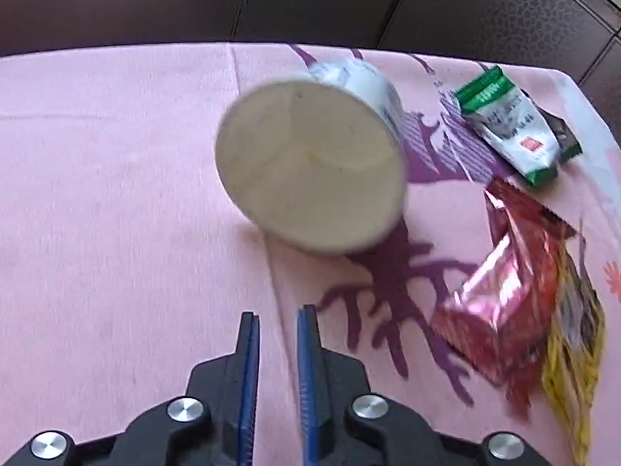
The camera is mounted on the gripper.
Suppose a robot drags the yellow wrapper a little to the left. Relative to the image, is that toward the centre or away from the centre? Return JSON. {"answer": "toward the centre"}
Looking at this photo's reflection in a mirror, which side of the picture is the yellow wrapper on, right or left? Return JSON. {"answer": "left"}
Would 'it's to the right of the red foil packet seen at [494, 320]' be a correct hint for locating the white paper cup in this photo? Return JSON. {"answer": "no"}
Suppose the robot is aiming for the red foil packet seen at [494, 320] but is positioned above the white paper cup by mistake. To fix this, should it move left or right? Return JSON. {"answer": "right"}
